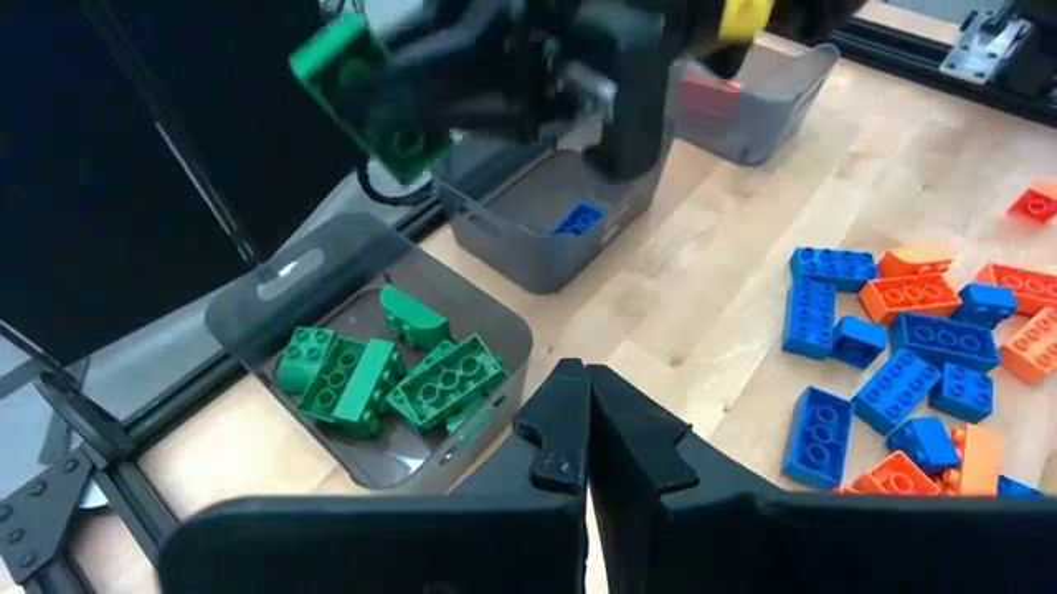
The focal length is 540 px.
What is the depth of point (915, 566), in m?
0.04
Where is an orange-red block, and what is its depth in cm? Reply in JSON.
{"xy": [1029, 348], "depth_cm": 40.0}
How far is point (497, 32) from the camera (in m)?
0.20
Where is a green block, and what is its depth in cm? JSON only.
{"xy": [342, 51], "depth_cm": 20.1}
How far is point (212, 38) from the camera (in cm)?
116.9
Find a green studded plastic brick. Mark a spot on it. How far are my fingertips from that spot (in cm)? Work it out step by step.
Where the fingertips would meet: pixel (582, 395), depth ≈ 11.0 cm
Green studded plastic brick: pixel (309, 345), depth ≈ 40.6 cm
Ahead = object depth - fingertip depth = 40.6 - 11.0 = 29.6 cm
Right of the fingertips ≈ -18.0 cm
Down from the fingertips ≈ 1.4 cm
Distance = sqrt(ahead^2 + right^2 + down^2) = sqrt(29.6^2 + (-18.0)^2 + 1.4^2) = 34.7 cm
